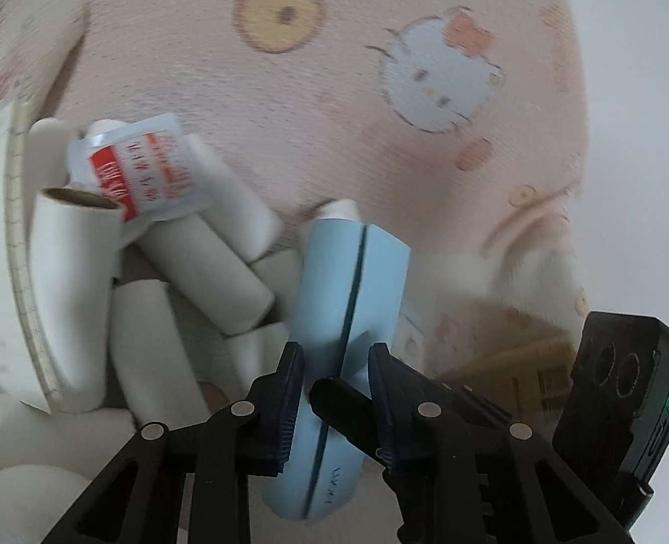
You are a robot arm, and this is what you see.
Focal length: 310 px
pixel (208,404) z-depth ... 17.7 centimeters.
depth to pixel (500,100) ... 31.4 centimeters.
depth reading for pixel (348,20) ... 17.3 centimeters.
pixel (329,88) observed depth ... 22.1 centimeters.
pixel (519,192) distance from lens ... 50.5 centimeters.
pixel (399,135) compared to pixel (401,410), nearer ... Pixel (401,410).
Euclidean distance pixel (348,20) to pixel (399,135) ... 15.7 centimeters.
